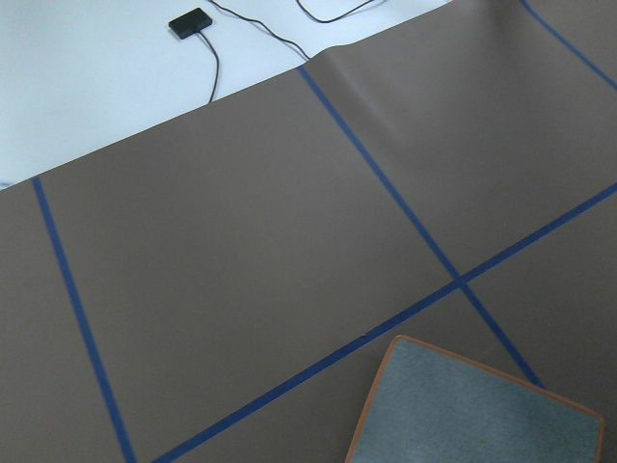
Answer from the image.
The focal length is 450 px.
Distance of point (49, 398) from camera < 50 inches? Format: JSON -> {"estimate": true}
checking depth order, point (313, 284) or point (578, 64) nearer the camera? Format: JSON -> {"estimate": "point (313, 284)"}
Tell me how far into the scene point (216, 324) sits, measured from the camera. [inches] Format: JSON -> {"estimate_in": 20.0}
